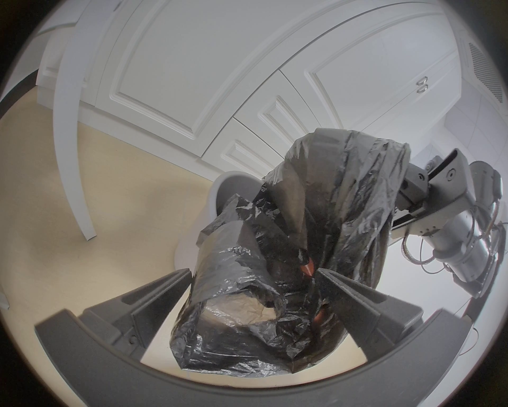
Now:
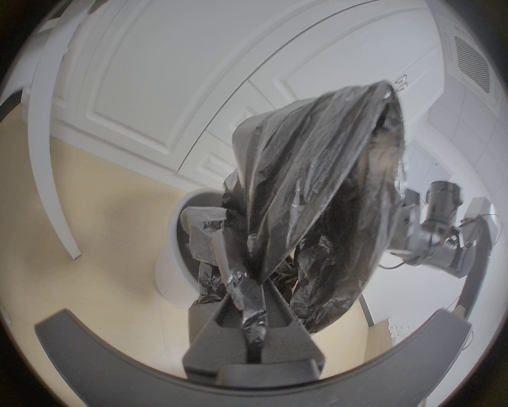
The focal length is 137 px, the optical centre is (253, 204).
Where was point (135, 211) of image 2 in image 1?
[156, 195]
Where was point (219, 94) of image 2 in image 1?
[250, 81]
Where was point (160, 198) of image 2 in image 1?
[181, 183]
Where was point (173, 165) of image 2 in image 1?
[196, 151]
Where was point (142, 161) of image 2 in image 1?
[165, 145]
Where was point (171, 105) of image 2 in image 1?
[201, 89]
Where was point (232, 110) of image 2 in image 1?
[261, 98]
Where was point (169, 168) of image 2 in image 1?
[192, 154]
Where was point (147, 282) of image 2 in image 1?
[166, 267]
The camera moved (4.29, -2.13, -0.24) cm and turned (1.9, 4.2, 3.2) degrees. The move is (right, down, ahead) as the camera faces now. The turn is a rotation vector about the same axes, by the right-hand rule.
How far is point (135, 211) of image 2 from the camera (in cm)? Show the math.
Match in image 1: (156, 195)
Lens distortion: too large to triangulate
Depth ≈ 32.7 cm
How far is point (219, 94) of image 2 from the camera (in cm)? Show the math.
Match in image 1: (250, 81)
Lens distortion: too large to triangulate
Depth ≈ 29.4 cm
